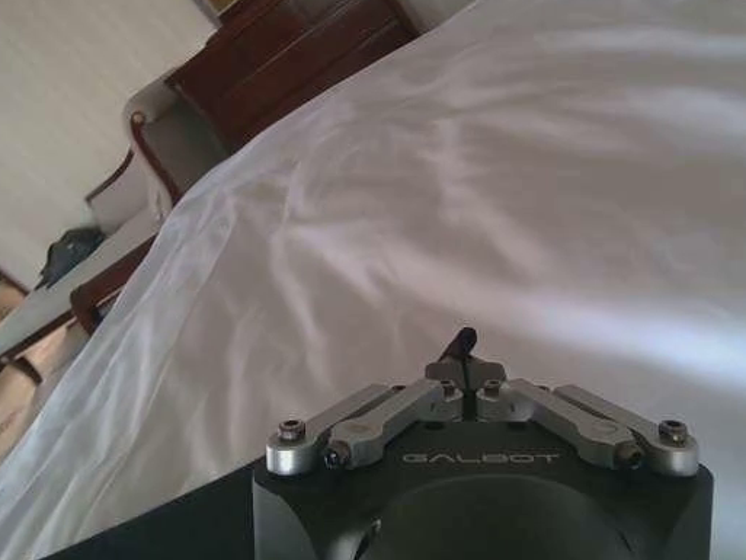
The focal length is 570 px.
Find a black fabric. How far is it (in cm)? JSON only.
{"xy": [73, 248], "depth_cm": 335.8}
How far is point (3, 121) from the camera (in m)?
3.30
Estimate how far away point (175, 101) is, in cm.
279.8
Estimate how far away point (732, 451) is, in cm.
24.0
